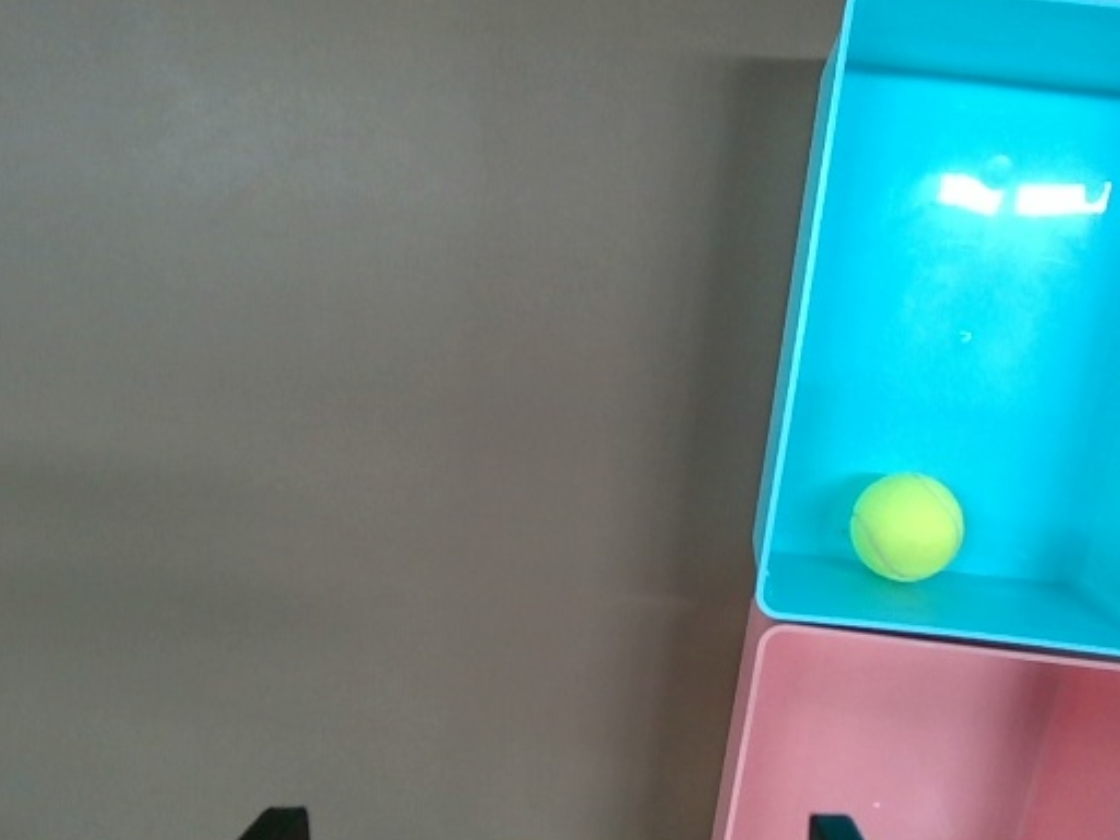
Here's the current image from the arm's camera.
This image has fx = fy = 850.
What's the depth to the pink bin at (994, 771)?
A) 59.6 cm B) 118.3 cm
A
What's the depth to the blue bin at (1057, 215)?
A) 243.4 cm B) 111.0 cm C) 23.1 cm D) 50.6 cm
D
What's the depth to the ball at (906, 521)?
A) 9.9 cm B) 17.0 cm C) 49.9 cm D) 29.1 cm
C
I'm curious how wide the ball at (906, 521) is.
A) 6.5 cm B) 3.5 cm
A
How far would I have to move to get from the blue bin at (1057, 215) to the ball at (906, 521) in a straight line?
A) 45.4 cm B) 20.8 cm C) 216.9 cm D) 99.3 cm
B
